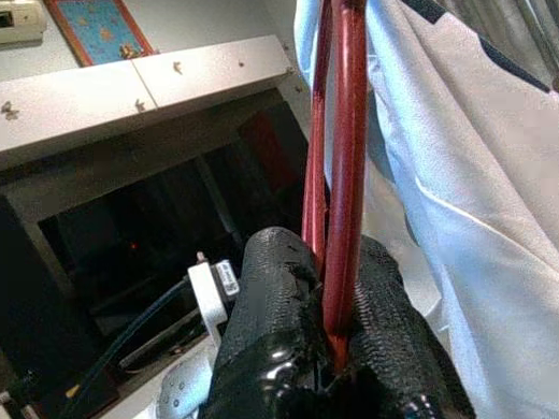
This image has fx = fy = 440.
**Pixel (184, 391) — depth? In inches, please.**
Roughly 12.0 inches from the viewpoint.

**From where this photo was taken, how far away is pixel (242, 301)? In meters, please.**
0.067 meters from the camera.

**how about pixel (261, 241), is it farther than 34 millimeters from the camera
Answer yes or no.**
yes

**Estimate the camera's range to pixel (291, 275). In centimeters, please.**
Roughly 6.8 centimeters.

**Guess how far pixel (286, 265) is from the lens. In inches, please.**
Around 2.8 inches.

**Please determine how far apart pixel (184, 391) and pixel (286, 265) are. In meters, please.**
Just about 0.272 meters.

